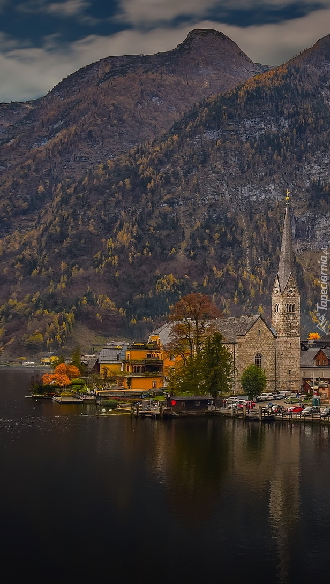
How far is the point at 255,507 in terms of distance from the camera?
54.7 meters

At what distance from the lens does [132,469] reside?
65750mm

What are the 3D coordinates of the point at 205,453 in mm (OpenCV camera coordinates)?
(3928, 15455, 73750)

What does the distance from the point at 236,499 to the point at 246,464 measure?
12.4 m

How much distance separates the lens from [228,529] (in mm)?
49781

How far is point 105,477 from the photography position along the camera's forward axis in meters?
63.2

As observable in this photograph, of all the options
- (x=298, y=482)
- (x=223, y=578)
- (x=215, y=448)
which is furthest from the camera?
(x=215, y=448)

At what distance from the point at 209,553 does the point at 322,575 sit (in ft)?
21.7

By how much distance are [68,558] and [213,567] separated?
8.41m

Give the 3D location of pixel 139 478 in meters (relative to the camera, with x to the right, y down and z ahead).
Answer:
(-2.07, 15.15, 62.53)

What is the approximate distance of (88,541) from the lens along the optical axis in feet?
155

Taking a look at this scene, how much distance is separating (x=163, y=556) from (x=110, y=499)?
39.2 feet

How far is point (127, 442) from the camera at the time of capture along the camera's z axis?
78.8 metres

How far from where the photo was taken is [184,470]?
65.6 m

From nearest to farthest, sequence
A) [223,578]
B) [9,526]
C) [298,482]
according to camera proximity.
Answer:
[223,578]
[9,526]
[298,482]

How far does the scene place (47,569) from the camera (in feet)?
142

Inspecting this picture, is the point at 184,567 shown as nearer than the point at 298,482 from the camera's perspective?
Yes

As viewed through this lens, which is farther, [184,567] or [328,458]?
[328,458]

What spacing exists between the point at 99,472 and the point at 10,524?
50.0 ft

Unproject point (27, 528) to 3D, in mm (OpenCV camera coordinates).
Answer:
(-8857, 15227, 49594)

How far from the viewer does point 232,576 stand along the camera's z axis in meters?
42.6

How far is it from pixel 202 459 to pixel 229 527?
2070 cm

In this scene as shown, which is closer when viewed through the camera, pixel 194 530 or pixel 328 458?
pixel 194 530
